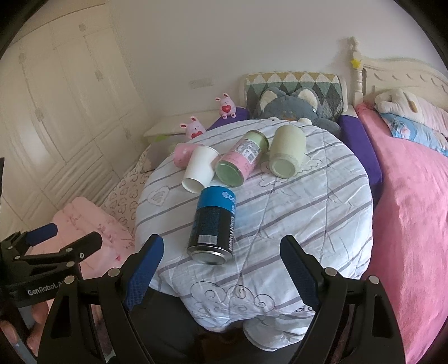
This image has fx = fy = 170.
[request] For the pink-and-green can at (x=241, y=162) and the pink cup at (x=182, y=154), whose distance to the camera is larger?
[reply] pink cup
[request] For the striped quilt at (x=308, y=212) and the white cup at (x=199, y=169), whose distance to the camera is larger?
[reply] white cup
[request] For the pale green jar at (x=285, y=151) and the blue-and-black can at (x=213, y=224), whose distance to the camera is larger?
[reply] pale green jar
